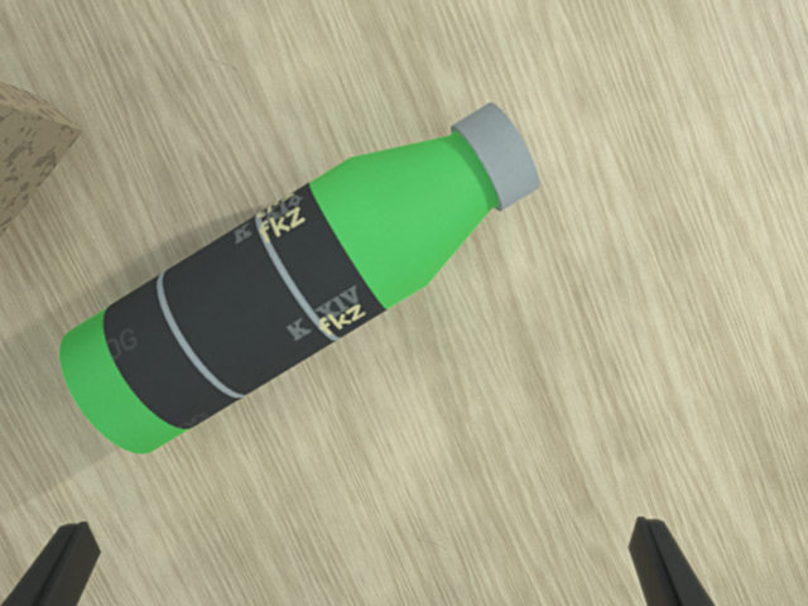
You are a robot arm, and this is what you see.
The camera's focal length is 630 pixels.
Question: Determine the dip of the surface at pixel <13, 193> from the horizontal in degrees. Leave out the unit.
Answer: 90

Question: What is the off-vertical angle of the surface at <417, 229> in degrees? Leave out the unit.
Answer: 65

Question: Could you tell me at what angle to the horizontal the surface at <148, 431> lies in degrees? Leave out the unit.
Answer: 43

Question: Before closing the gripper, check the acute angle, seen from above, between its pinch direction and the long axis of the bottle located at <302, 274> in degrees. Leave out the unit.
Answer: 30

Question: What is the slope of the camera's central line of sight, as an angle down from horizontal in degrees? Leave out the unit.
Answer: 83

